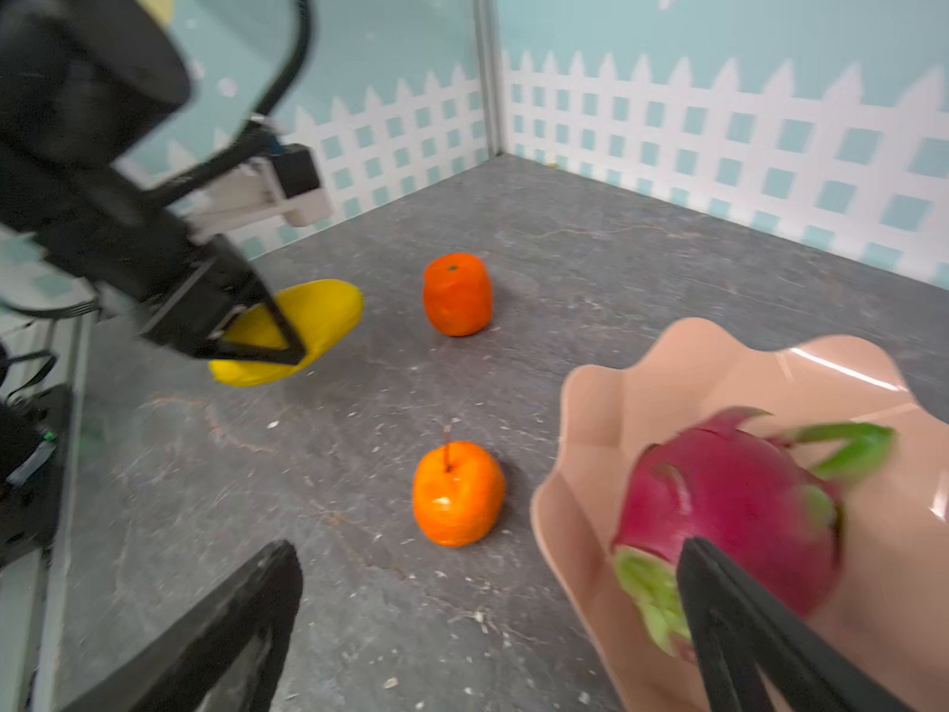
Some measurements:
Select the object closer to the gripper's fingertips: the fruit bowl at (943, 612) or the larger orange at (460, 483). larger orange
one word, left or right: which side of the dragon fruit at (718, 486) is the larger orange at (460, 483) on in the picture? left
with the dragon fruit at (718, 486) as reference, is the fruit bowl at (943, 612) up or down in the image down
